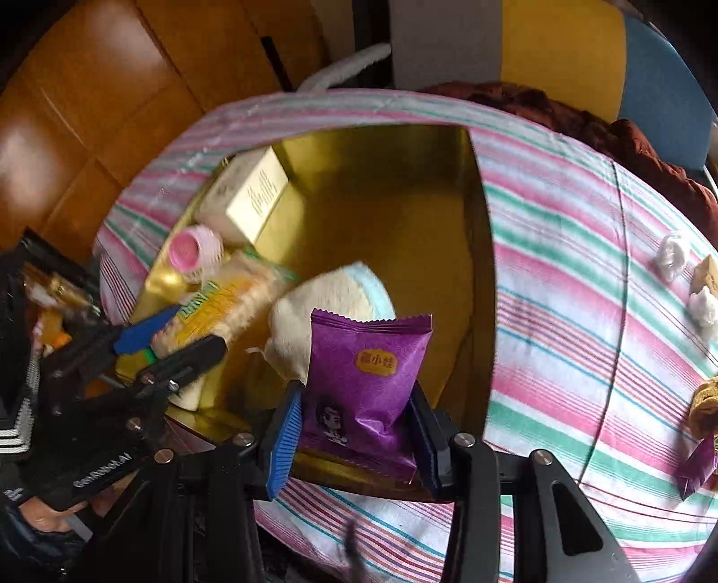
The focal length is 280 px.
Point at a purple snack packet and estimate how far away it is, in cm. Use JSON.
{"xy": [362, 365], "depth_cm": 10.0}
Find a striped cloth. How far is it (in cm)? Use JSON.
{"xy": [582, 347], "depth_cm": 14.6}
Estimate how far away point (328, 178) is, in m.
0.270
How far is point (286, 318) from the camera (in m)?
0.149
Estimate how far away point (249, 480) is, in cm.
6.0
